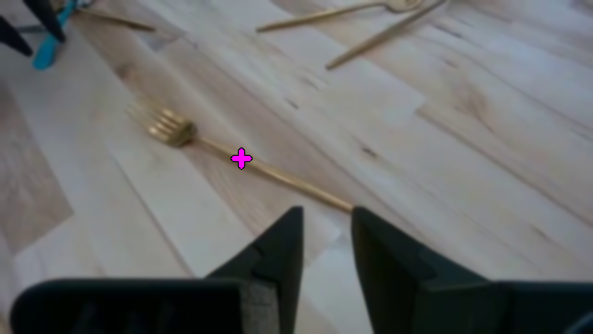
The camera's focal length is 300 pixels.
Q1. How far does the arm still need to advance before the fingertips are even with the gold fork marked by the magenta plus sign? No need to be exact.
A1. 5 in.

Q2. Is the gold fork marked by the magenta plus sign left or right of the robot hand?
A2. Left.

